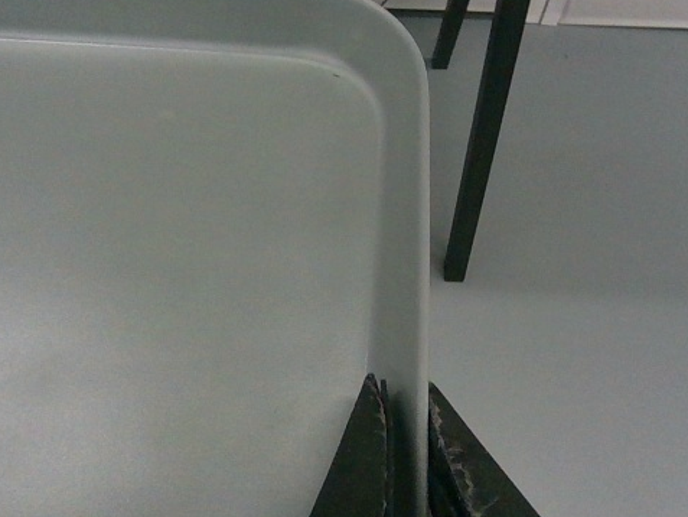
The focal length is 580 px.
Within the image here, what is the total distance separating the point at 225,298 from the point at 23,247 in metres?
0.044

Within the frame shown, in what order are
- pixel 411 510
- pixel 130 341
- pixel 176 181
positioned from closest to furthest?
1. pixel 411 510
2. pixel 130 341
3. pixel 176 181

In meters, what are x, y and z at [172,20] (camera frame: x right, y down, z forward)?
(-0.041, -0.057, 0.139)

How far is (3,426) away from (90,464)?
0.017 metres

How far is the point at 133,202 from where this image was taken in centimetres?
12.6

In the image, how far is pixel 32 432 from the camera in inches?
3.91

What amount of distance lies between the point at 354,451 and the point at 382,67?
0.300 ft

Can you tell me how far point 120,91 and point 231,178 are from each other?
1.44 inches

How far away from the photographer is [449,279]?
1.061 metres

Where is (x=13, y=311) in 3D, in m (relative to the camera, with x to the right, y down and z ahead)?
(-0.064, 0.010, 0.110)

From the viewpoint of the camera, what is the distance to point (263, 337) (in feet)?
0.365

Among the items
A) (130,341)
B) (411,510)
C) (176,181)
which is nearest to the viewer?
(411,510)

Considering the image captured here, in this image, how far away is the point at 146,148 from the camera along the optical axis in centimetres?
13.3

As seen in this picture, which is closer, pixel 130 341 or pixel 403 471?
pixel 403 471

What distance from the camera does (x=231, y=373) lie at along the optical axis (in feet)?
0.352

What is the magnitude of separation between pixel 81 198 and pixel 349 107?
6.4 cm

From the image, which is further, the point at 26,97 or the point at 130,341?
the point at 26,97

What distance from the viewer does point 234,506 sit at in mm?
95

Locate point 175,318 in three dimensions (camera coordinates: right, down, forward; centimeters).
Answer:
(-3.3, 1.2, 11.3)

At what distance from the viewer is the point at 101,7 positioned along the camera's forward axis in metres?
0.137

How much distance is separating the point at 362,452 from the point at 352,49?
0.323 feet

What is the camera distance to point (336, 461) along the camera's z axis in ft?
0.236

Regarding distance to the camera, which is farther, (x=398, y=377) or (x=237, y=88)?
(x=237, y=88)
